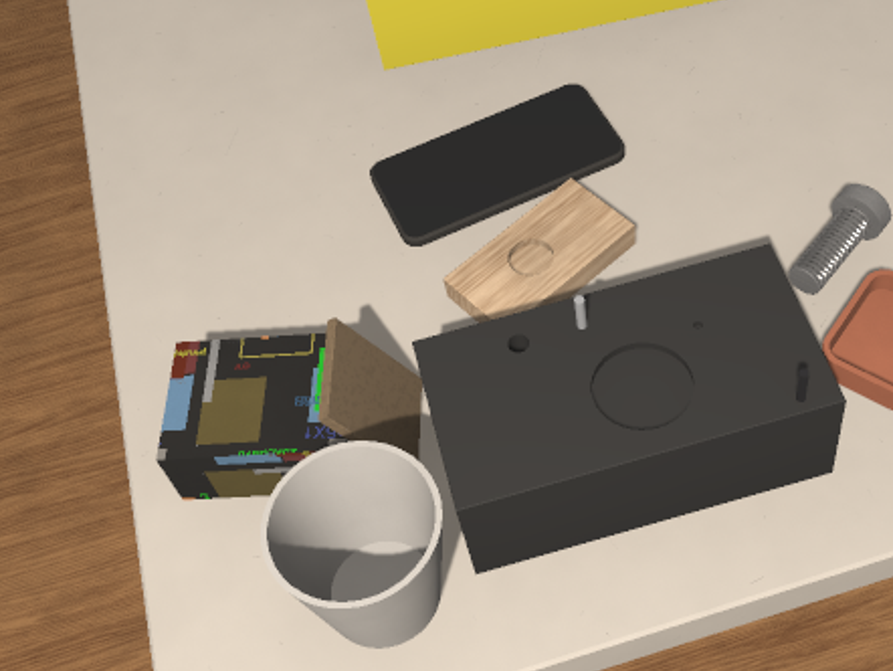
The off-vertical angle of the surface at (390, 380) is 29°.
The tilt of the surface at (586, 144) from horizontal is 0°.
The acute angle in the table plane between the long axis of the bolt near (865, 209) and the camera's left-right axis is 49°.
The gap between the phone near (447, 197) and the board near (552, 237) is 0.9 centimetres.
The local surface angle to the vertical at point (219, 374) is 90°.
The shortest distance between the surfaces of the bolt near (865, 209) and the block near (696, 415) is 2.4 centimetres.
